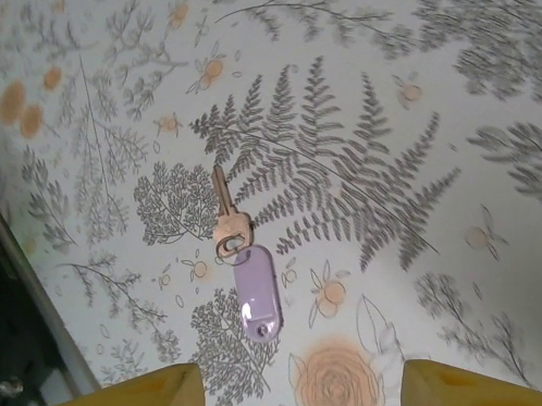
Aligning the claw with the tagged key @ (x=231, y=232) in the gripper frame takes 4cm left and 3cm down.
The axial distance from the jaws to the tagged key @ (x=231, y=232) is 14cm.
